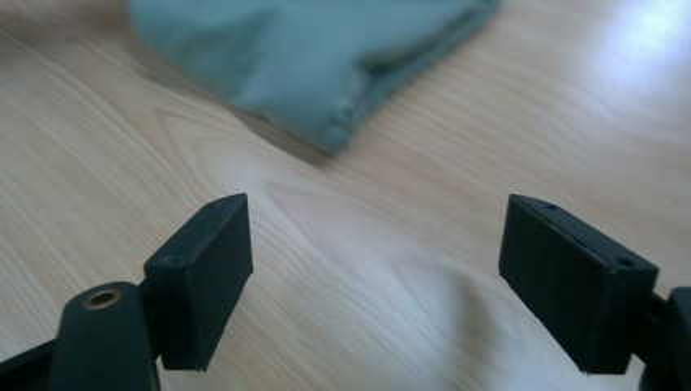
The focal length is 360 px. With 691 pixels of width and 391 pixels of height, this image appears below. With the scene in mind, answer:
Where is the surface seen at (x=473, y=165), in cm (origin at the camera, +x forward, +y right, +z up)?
(14.6, 5.3, 1.2)

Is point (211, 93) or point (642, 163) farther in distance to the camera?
point (211, 93)

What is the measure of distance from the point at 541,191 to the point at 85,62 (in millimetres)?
232

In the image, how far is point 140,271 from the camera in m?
0.121

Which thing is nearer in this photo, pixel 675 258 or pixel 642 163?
pixel 675 258

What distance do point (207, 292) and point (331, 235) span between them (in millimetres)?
64

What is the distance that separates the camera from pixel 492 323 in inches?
4.35

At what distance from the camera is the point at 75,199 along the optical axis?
0.139m

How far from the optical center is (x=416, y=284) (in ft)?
0.387

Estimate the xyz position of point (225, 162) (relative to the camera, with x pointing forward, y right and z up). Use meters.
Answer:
(0.148, -0.050, 0.014)

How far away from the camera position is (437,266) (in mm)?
121

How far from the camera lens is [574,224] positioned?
7.6 centimetres

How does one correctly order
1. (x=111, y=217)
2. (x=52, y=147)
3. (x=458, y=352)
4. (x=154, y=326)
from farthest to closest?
(x=52, y=147)
(x=111, y=217)
(x=458, y=352)
(x=154, y=326)

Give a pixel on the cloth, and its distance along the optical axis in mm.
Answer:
(326, 49), 136 mm

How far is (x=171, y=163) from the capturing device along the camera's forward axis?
0.148 metres

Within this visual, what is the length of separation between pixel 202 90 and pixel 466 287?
0.488 ft

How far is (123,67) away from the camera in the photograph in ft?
0.606

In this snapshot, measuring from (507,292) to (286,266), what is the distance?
0.074 metres
